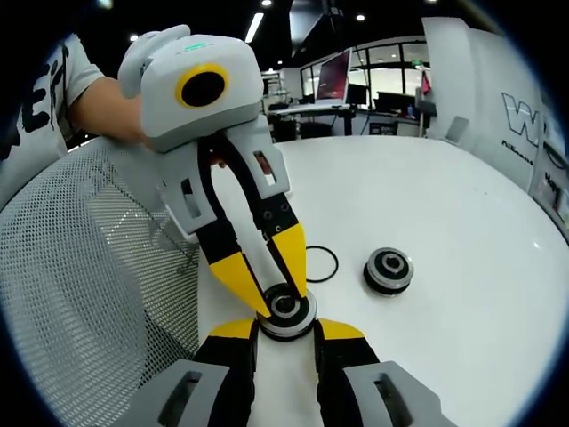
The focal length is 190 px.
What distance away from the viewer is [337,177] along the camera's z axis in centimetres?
31.4

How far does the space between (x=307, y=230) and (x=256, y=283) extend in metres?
0.110

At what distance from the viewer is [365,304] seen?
13.0 cm

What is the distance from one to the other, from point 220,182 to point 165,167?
0.842ft

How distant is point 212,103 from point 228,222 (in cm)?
6.9

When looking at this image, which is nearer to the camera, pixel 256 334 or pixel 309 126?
pixel 256 334

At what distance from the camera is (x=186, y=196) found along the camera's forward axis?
0.106 meters

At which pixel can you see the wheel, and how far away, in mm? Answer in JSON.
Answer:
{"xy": [286, 312], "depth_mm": 115}

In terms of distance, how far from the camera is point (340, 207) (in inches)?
9.40

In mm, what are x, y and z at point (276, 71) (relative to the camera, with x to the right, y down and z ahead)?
(-245, -3969, 3623)

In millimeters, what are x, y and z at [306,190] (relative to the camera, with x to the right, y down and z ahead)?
(30, -54, 282)

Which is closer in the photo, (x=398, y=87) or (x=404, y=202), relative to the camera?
(x=404, y=202)

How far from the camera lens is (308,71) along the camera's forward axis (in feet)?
11.854

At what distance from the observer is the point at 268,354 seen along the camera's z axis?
10.8 cm

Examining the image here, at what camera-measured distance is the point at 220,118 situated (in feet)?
0.304

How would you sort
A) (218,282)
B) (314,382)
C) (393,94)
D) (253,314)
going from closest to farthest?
1. (314,382)
2. (253,314)
3. (218,282)
4. (393,94)

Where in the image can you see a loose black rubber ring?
[320,264]

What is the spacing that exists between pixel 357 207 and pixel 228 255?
188 millimetres

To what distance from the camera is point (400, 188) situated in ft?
0.894
